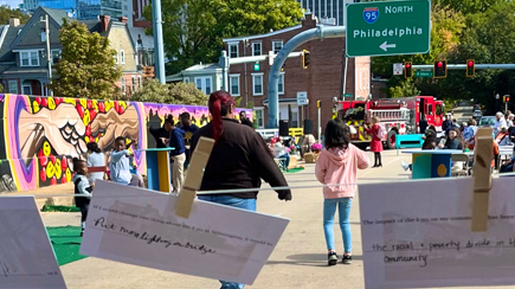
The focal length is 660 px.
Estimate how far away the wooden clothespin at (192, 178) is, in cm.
255.7
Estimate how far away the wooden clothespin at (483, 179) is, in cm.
244.1
